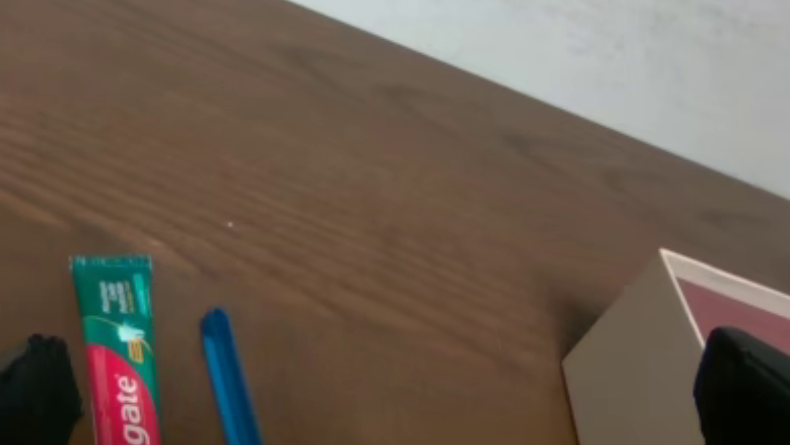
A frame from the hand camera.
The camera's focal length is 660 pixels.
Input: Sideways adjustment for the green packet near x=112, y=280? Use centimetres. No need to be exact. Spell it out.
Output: Eleven centimetres to the left
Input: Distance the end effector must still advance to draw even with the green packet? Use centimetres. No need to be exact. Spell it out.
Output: Fifteen centimetres
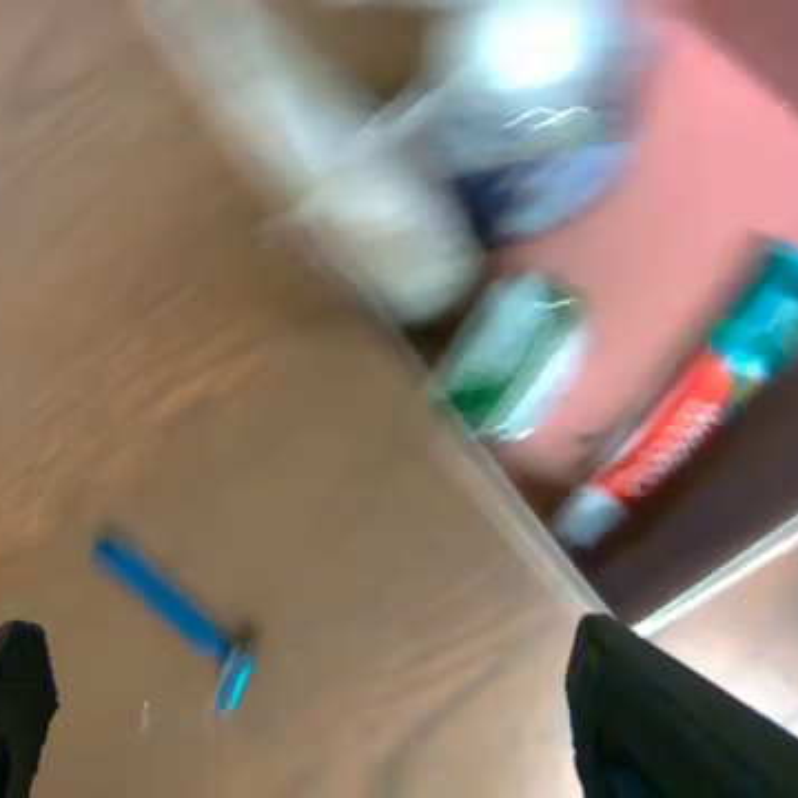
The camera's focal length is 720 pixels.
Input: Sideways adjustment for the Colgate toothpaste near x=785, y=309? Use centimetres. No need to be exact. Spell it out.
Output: Twenty centimetres to the right
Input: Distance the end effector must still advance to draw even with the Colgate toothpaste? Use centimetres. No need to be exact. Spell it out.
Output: Twenty-one centimetres
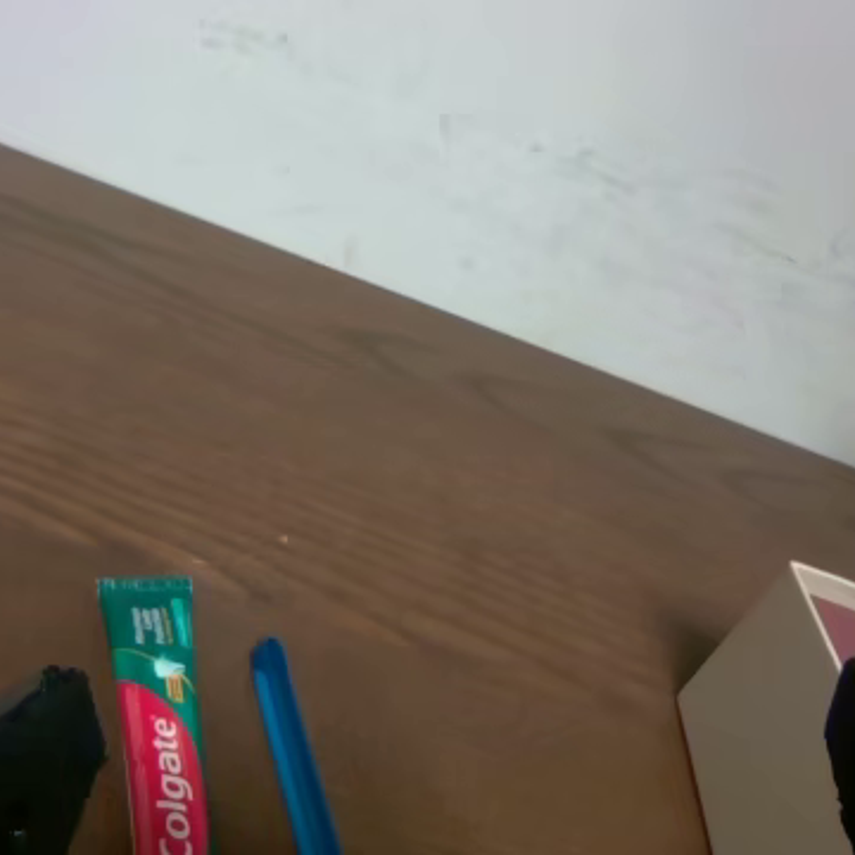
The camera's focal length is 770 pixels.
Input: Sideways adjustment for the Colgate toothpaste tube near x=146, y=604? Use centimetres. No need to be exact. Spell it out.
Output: Eleven centimetres to the left
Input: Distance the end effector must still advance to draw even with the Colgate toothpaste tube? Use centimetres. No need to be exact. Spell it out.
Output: Fifteen centimetres
